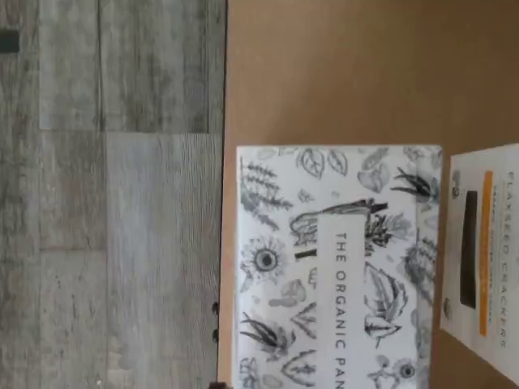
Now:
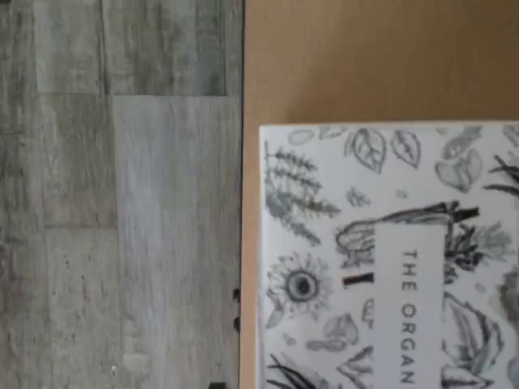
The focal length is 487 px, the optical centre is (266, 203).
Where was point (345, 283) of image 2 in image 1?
[297, 257]
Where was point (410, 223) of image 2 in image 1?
[341, 213]
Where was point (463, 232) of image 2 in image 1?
[377, 219]
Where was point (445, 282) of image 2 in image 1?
[366, 255]
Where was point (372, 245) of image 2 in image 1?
[315, 230]
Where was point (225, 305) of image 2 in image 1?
[205, 320]
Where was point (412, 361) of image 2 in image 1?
[343, 312]
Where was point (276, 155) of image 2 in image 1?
[248, 166]
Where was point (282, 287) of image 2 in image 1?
[252, 261]
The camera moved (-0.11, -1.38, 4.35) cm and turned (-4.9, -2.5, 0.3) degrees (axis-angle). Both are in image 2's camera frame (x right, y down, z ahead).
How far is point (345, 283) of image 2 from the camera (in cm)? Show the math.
Same point in image 1: (297, 257)
Lens distortion: small
Without the rotation = (297, 257) rotated by (4.9, 2.5, -0.3) degrees = (318, 215)
Parallax in y = 215 - 283 = -68 px
Pixels from centre = 215 - 203 = 12 px
Depth = (focal length * move down - pixels from centre * move ahead) / parallax = (487 * (-1.38) - 12 * 4.35) / (-68) = (-672.06 - 52.2) / (-68) = -724.26 / (-68) = 10.7 cm
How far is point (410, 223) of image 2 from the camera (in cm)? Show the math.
Same point in image 1: (341, 213)
Lens distortion: small
Without the rotation = (341, 213) rotated by (4.9, 2.5, -0.3) degrees = (363, 171)
Parallax in y = 171 - 223 = -52 px
Pixels from centre = 171 - 203 = -32 px
Depth = (focal length * move down - pixels from centre * move ahead) / parallax = (487 * (-1.38) - (-32) * 4.35) / (-52) = (-672.06 - (-139.2)) / (-52) = -532.86 / (-52) = 10.2 cm
